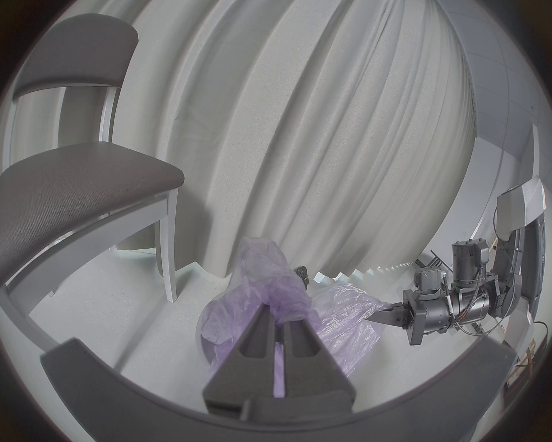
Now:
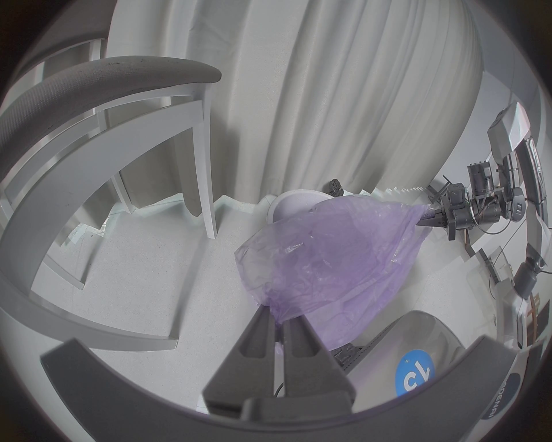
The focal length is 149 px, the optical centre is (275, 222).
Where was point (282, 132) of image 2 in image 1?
[254, 219]
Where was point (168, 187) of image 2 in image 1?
[147, 240]
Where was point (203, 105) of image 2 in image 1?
[167, 202]
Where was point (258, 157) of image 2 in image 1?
[227, 239]
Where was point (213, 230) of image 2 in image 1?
[172, 294]
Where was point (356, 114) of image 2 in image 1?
[331, 206]
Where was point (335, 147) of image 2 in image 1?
[307, 237]
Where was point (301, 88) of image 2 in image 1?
[278, 180]
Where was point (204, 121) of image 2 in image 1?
[167, 214]
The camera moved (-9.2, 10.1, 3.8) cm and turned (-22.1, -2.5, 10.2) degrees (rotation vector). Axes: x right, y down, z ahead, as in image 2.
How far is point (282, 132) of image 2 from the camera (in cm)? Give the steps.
In image 1: (254, 219)
Lens distortion: too large to triangulate
Depth by eye ≈ 44.9 cm
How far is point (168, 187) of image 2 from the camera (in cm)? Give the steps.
In image 1: (147, 240)
Lens distortion: too large to triangulate
Depth by eye ≈ 48.3 cm
